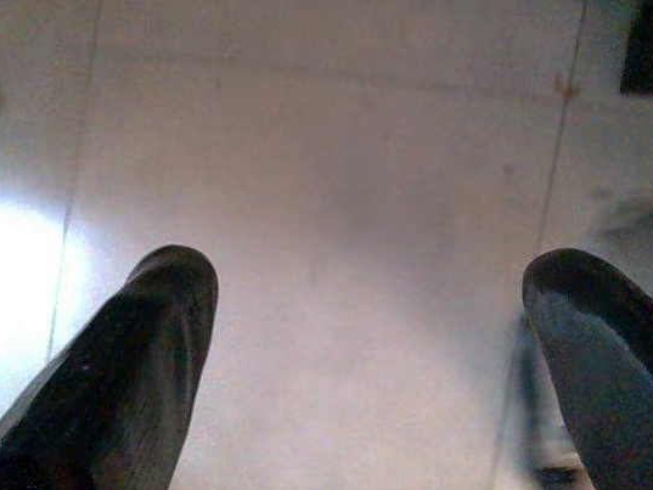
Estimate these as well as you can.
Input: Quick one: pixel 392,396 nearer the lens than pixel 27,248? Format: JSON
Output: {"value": true}
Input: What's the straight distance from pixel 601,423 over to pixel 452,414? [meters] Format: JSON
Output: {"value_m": 0.507}
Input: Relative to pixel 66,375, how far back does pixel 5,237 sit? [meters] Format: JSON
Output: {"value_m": 0.606}
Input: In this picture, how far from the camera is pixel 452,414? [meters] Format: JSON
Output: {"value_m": 0.543}
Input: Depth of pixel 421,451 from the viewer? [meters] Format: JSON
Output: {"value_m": 0.552}
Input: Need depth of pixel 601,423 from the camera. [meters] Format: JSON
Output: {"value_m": 0.073}
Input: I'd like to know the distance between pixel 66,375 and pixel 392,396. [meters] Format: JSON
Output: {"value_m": 0.532}
